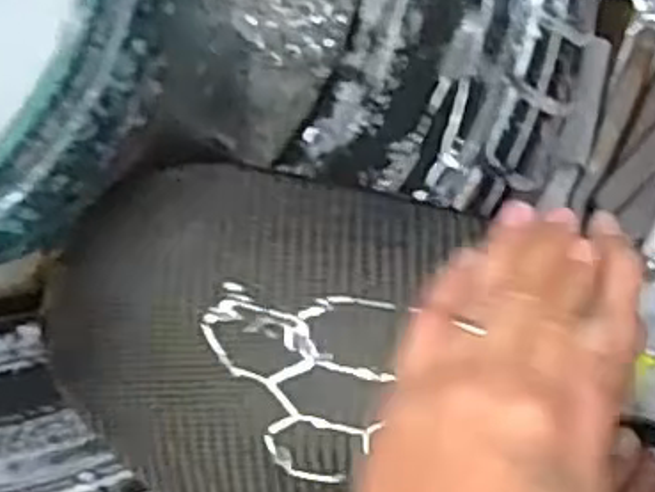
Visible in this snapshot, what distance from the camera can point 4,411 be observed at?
47.2cm

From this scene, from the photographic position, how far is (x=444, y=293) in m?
0.387

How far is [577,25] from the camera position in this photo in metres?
0.467

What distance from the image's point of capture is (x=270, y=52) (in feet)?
2.301

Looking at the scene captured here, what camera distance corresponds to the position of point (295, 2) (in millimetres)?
709

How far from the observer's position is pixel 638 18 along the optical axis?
0.676 metres

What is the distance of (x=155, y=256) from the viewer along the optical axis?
459mm

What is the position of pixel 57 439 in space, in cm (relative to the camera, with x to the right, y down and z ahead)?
(-10.9, 8.3, 46.5)

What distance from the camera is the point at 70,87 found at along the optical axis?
38.6cm

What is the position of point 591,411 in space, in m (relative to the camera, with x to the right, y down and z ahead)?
(0.096, 0.060, 0.358)

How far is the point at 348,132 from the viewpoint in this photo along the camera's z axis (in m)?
0.472

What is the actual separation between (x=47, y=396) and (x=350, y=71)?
193 millimetres

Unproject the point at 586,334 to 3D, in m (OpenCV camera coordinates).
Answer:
(0.097, 0.033, 0.368)
